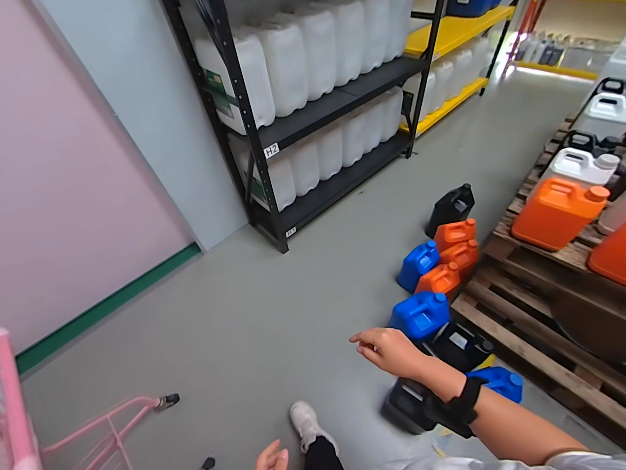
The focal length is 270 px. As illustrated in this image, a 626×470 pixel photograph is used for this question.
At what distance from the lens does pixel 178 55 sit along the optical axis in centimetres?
122.7

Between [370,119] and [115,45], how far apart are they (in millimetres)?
1576

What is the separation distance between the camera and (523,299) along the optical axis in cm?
141.0

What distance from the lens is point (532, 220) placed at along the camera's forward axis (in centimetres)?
91.3

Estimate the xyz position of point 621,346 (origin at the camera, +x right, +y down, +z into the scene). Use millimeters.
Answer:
(1540, 558, 1342)

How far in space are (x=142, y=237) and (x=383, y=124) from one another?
204.6 cm

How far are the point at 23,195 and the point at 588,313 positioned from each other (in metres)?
2.979

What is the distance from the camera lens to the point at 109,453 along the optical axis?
44.31 inches

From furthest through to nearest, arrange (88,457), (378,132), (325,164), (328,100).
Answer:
(378,132) → (325,164) → (328,100) → (88,457)

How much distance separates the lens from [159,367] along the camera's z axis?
138.0cm

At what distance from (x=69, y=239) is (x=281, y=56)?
161.5cm

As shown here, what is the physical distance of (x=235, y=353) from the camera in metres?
1.637

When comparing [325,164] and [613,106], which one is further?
[325,164]

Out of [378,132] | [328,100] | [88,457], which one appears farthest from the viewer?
[378,132]

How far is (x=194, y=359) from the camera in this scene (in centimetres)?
151.6

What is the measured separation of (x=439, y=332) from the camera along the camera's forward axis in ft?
3.967

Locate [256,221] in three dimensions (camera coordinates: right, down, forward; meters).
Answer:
(-0.433, -0.105, 2.044)

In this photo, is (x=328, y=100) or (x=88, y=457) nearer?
(x=88, y=457)

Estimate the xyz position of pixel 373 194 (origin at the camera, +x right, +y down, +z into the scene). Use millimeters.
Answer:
(535, -356, 2361)

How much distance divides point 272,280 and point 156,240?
2.914 feet

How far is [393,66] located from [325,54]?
77.1 cm

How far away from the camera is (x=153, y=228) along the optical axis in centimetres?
190.0

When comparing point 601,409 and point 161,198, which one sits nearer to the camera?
point 601,409
